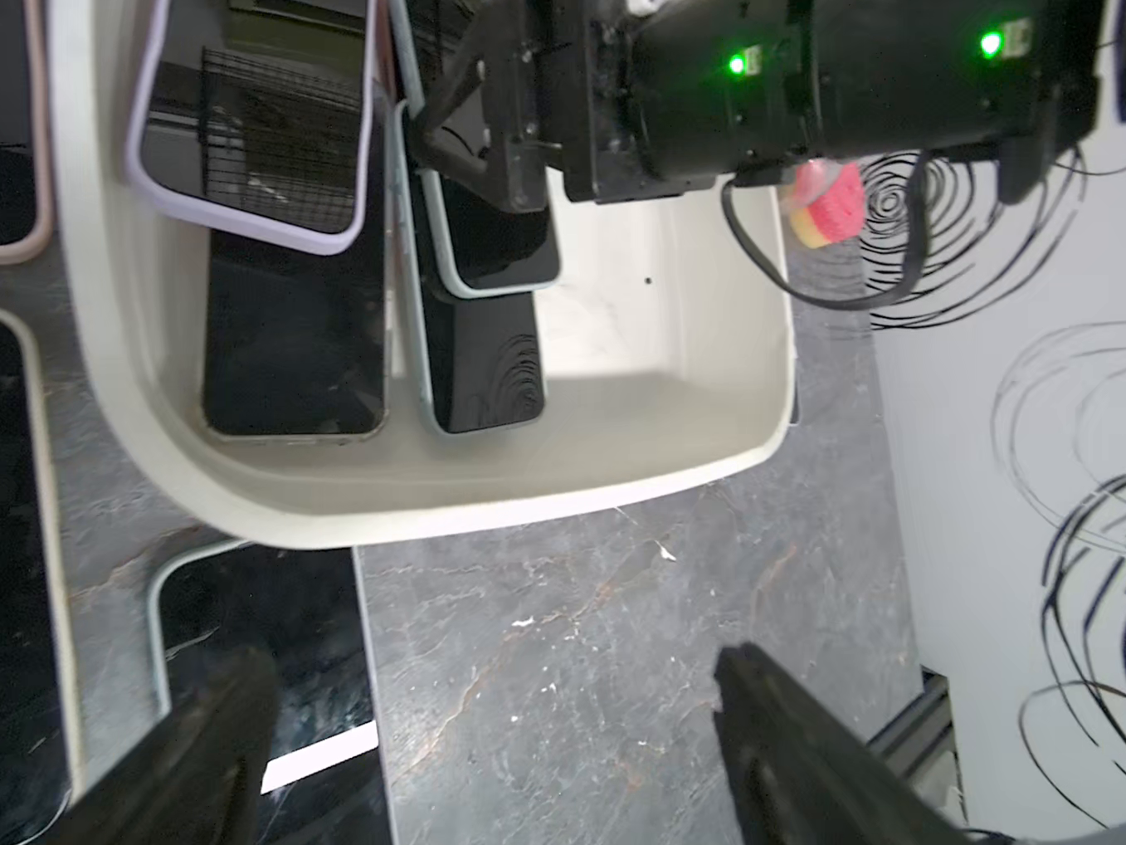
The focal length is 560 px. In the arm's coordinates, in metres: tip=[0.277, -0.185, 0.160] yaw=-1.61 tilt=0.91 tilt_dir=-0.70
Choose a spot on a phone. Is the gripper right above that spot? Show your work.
Phone: pixel (494, 249)
Where the gripper would land: (249, 566)
Error right in the picture: about 0.091 m
Error up in the picture: about 0.129 m
Picture right, in the arm's axes = (cos(yaw), sin(yaw)) = (cos(-1.61), sin(-1.61)) = (-0.039, -0.999)
Picture up, in the arm's axes = (-sin(yaw), cos(yaw)) = (0.999, -0.039)
Move = error right * picture right + error up * picture up = 0.091 * (-0.039, -0.999) + 0.129 * (0.999, -0.039) = (0.125, -0.096) m
Target = tip + move = (0.277, -0.185) + (0.125, -0.096) = (0.402, -0.281) m
Length of the move = sqrt(0.125^2 + (-0.096)^2) = 0.158 m
Lined up (within 0.02 m)? 0.158 >= 0.02, so no
